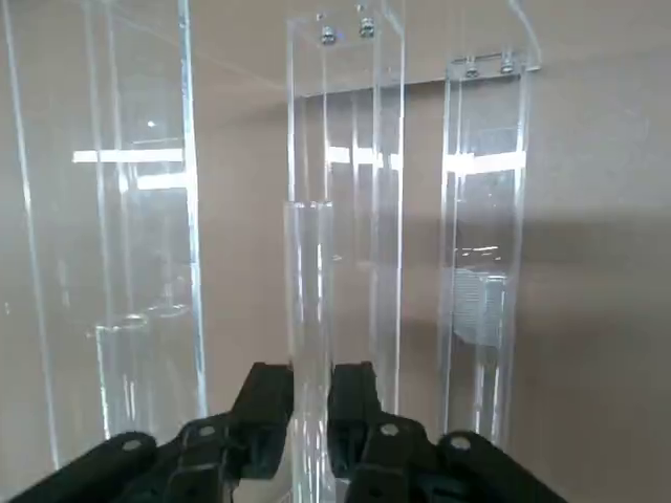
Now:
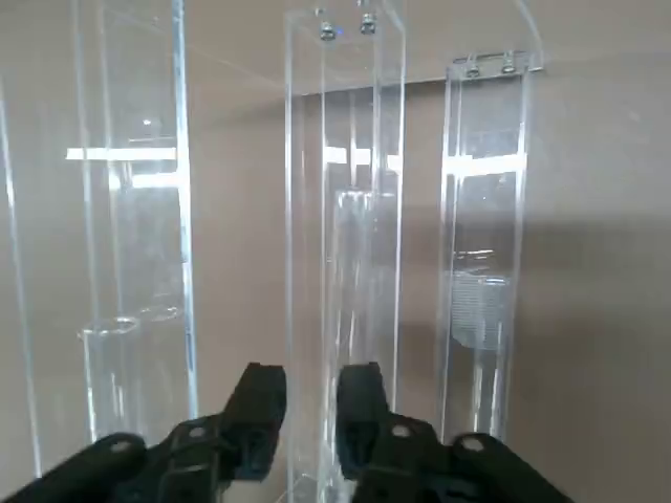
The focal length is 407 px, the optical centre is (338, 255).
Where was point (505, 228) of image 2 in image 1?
[505, 226]
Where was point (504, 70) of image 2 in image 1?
[503, 70]
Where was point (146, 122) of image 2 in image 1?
[150, 124]
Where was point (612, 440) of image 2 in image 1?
[614, 437]
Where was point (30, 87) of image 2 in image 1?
[46, 93]
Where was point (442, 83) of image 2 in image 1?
[442, 83]
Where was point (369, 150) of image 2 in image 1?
[370, 149]
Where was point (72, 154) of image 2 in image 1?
[83, 157]
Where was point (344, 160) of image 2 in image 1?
[347, 160]
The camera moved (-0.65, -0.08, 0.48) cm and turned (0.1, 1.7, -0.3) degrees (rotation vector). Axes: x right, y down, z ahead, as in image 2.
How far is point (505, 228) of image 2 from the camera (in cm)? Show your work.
In image 1: (505, 226)
Lens distortion: small
Corrected for the turn = (505, 226) rotated by (-0.1, -1.7, 0.3) degrees = (491, 228)
Parallax in x = 491 - 505 = -14 px
Pixels from centre = 491 - 338 = 153 px
Depth = (focal length * move right - pixels from centre * move ahead) / parallax = (407 * (-0.65) - 153 * 0.48) / (-14) = (-264.55 - 73.44) / (-14) = -337.99 / (-14) = 24.1 cm
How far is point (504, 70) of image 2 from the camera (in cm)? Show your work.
In image 1: (503, 70)
Lens distortion: small
Corrected for the turn = (503, 70) rotated by (-0.1, -1.7, 0.3) degrees = (490, 74)
Parallax in x = 490 - 504 = -14 px
Pixels from centre = 490 - 338 = 152 px
Depth = (focal length * move right - pixels from centre * move ahead) / parallax = (407 * (-0.65) - 152 * 0.48) / (-14) = (-264.55 - 72.96) / (-14) = -337.51 / (-14) = 24.1 cm
